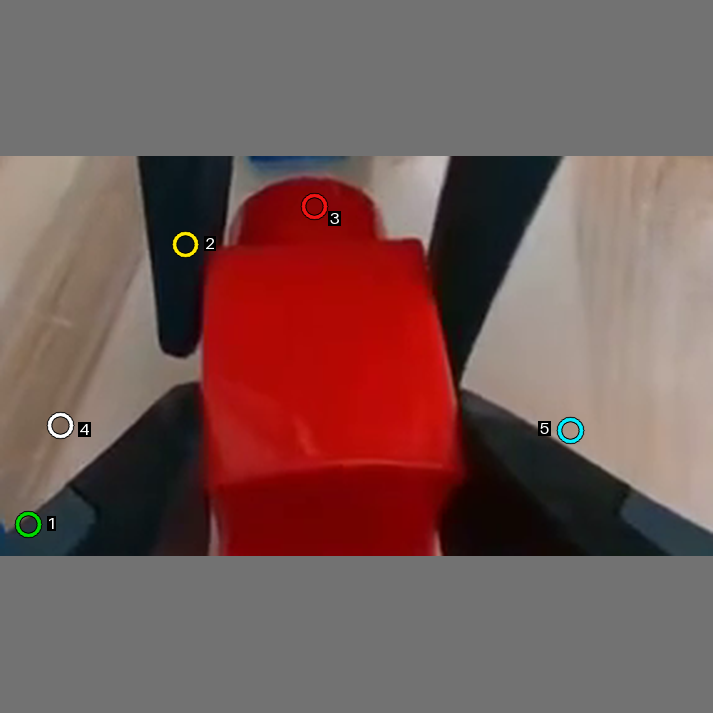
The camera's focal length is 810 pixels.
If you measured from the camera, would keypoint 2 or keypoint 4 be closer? Keypoint 2.
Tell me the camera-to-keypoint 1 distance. About 6.6 centimeters.
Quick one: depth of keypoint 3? About 12.2 centimeters.
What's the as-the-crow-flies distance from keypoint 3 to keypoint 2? About 2.3 centimeters.
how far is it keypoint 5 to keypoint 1 About 10.5 centimeters.
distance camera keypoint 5 About 14.9 centimeters.
